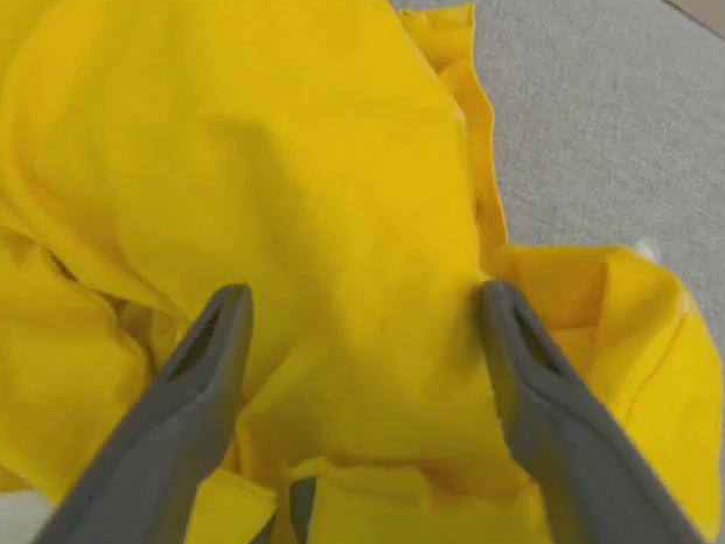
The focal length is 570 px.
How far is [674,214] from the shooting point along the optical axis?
24.0 cm

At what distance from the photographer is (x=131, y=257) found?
0.128m

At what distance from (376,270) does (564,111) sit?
0.163m

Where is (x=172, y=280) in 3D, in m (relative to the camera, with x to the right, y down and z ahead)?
(-0.042, 0.002, 0.125)

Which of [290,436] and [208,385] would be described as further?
[290,436]

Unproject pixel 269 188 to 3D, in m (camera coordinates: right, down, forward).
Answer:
(-0.019, -0.017, 0.115)

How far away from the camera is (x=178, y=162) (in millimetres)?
119

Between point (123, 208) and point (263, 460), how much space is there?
0.063 meters

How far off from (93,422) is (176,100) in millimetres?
77

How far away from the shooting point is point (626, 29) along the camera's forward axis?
26.5cm

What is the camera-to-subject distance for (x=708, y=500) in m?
0.122

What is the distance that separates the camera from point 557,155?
228 millimetres

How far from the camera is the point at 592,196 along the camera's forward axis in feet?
0.749

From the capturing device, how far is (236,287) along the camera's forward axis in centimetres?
10.5

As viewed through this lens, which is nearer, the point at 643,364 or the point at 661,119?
the point at 643,364

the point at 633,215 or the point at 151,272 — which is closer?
the point at 151,272

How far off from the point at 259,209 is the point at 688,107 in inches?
9.19

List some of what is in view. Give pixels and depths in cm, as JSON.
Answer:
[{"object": "garment", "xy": [253, 130], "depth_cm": 11.5}]
